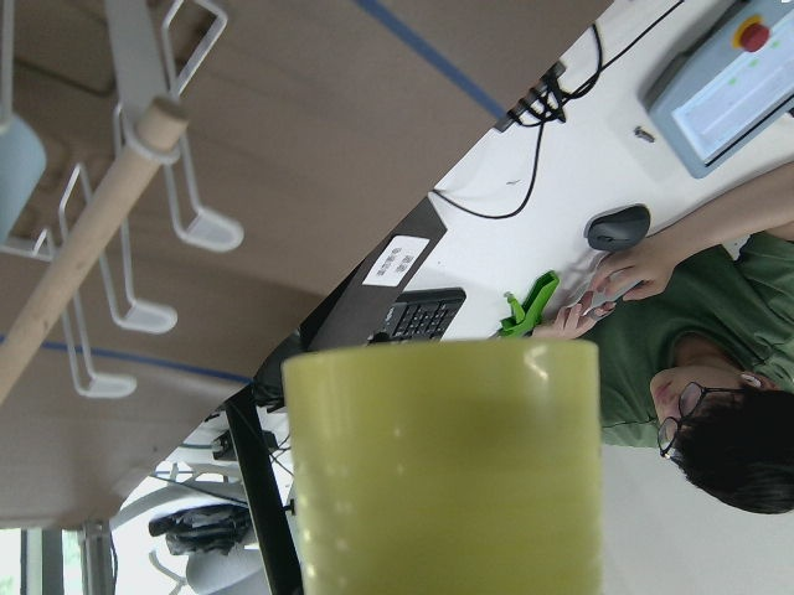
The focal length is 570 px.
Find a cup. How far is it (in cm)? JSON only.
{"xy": [448, 458], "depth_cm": 11.0}
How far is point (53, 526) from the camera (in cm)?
77.5
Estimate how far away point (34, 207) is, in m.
0.396
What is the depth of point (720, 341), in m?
1.028
